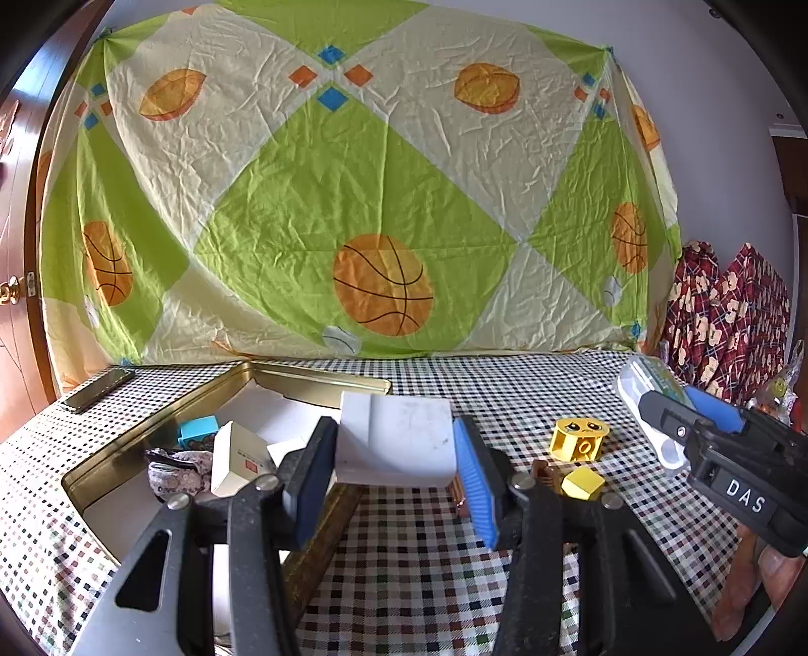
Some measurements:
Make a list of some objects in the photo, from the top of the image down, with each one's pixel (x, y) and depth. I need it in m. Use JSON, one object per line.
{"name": "gold metal tray", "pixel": [287, 388], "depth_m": 0.359}
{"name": "blue box", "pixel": [197, 429], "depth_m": 0.231}
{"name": "yellow toy", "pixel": [574, 439], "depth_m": 0.248}
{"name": "brown object", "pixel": [541, 471], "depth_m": 0.230}
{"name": "yellow cube", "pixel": [584, 483], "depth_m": 0.192}
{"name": "brown object", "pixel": [455, 489], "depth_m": 0.215}
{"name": "brown object", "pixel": [304, 571], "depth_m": 0.125}

